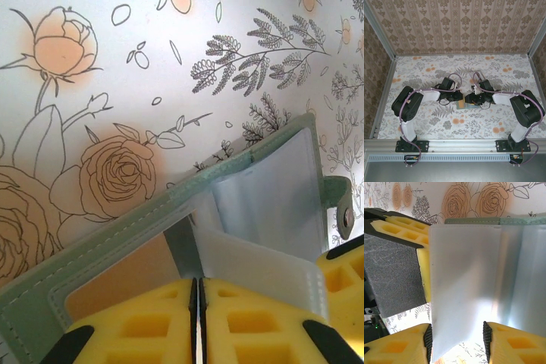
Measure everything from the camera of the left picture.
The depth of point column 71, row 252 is 8.2 cm.
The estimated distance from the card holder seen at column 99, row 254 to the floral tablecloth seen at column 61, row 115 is 4.0 cm.
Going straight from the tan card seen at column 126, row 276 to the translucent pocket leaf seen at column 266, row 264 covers 4.3 cm.
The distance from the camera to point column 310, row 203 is 16.0 cm.
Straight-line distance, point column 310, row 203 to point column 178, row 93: 10.0 cm.
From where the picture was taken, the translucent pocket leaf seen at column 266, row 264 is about 8.8 cm away.
